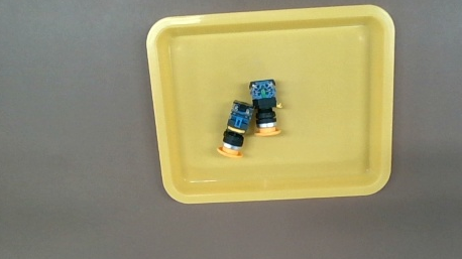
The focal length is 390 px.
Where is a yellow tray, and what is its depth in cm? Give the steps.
Pixel: (181, 118)
Edge pixels: (154, 111), (393, 98)
Size in pixels = √((393 − 154)² + (111 − 98)²) = 239 px
Real size ≈ 33.5 cm
Distance from the camera = focal length × real size ÷ size in pixels = 390 × 33.5 ÷ 239 = 54.7 cm
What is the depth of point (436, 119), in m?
0.571
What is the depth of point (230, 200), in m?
0.586
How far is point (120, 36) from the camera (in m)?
0.554
